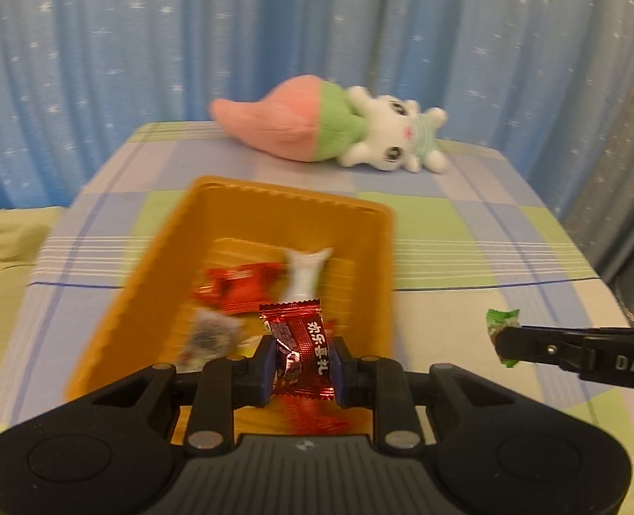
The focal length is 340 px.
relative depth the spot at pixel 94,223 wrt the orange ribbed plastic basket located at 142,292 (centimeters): 13
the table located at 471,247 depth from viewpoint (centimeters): 41
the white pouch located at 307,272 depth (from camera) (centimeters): 32
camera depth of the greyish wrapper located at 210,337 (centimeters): 26
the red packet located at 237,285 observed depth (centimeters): 30
